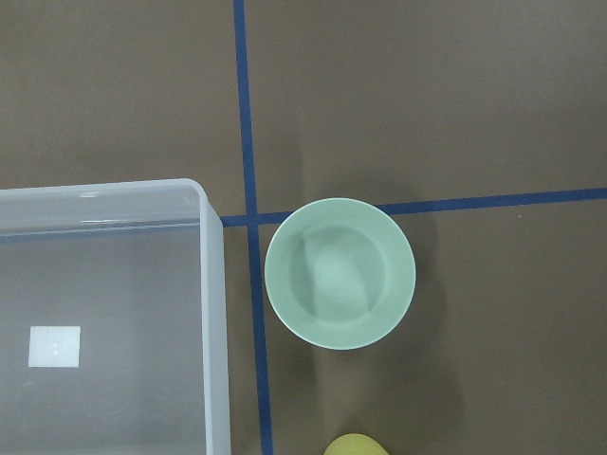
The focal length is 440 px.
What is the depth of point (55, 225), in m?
0.395
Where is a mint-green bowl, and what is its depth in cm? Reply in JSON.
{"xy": [340, 273], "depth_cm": 39.2}
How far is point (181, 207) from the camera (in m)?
0.357
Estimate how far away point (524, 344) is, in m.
0.383
